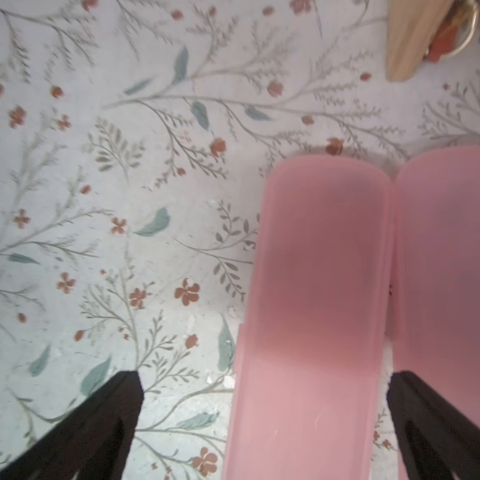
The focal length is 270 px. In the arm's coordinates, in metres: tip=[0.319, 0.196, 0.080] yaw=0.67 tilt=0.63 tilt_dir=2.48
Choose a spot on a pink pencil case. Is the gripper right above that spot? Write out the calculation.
Pink pencil case: at (461, 219)
Going straight down, the gripper lands at: (285, 342)
Offset right in the picture ≈ 0.100 m
Offset up in the picture ≈ 0.067 m
Picture right, in the arm's axes = (cos(yaw), sin(yaw)) = (cos(0.67), sin(0.67)) = (0.784, 0.621)
Picture up, in the arm's axes = (-sin(yaw), cos(yaw)) = (-0.621, 0.784)
Move = offset right · picture right + offset up · picture up = 0.100 · (0.784, 0.621) + 0.067 · (-0.621, 0.784) = (0.037, 0.115) m
Target = tip + move = (0.319, 0.196) + (0.037, 0.115) = (0.356, 0.311) m
Length of the move = √(0.037² + 0.115²) = 0.121 m
Lined up (within 0.02 m)? 0.121 ≥ 0.02, so no
